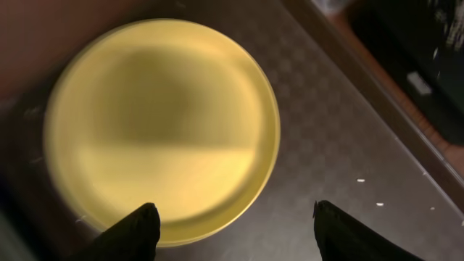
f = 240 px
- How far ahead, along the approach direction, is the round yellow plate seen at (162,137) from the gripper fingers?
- About 11.4 cm, forward only.
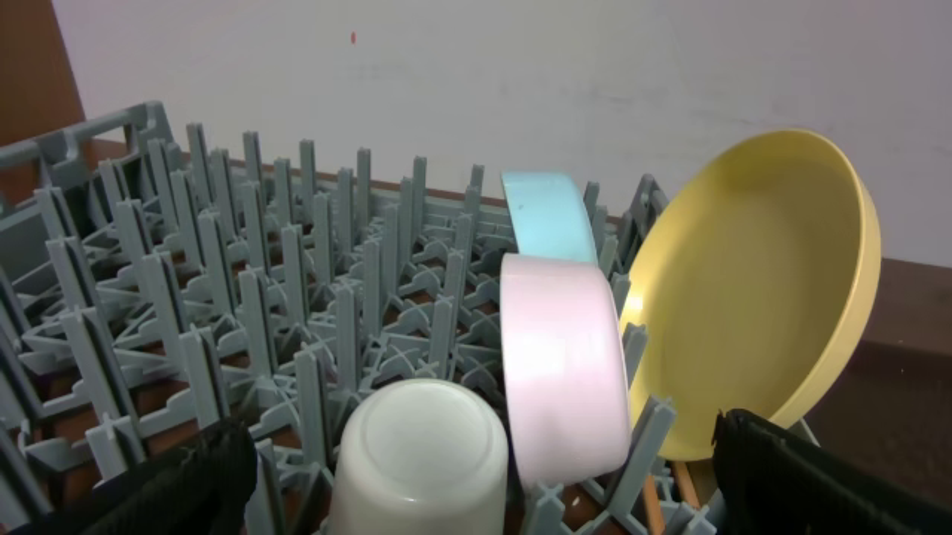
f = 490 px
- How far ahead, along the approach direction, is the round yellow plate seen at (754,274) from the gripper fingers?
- About 16.5 cm, forward only.
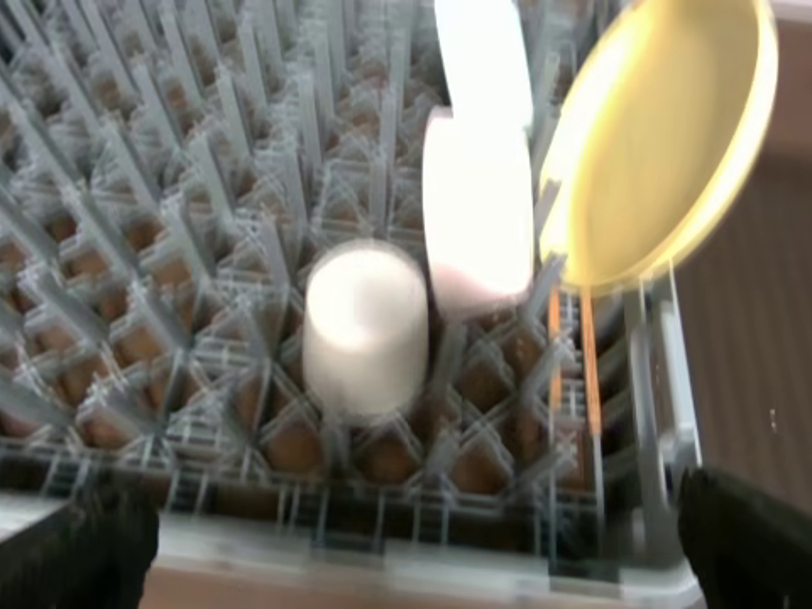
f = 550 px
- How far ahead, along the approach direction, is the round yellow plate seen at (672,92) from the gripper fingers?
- About 27.0 cm, forward only.
